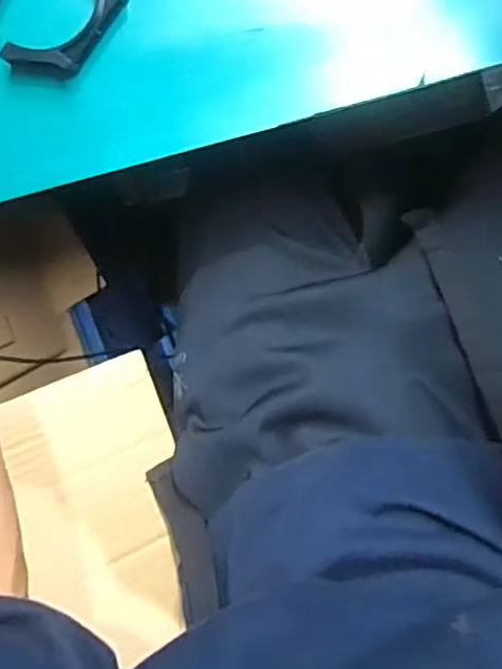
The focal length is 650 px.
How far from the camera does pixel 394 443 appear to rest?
46.6 cm

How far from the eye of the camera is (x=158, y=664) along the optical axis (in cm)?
34.5

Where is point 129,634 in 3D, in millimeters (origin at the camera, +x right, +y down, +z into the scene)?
(-90, 221, 544)

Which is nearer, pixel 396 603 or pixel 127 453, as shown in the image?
pixel 396 603

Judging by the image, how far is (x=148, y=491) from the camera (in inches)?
21.78

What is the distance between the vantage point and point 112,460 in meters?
0.55

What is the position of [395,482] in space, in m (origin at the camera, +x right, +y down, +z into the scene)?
(0.096, 0.094, 0.444)

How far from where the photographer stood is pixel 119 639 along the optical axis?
1.781ft

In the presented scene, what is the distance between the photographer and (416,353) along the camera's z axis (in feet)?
1.63

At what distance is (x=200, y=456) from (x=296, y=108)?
0.27 m

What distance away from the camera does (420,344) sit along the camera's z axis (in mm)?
498

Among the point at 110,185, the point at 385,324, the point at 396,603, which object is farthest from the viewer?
the point at 110,185

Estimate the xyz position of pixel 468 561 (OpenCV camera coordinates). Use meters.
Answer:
(0.129, 0.130, 0.403)

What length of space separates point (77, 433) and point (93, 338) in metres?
0.25

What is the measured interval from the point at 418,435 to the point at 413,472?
32 millimetres

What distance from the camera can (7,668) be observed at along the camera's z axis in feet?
1.04

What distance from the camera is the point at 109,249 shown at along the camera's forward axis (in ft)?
2.44

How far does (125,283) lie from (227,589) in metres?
0.38

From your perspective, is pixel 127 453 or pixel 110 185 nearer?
pixel 127 453

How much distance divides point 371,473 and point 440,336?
4.72 inches

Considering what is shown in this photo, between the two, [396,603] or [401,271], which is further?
[401,271]

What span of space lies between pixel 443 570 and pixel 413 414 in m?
0.11

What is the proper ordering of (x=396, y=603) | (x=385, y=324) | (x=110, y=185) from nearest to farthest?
(x=396, y=603) → (x=385, y=324) → (x=110, y=185)
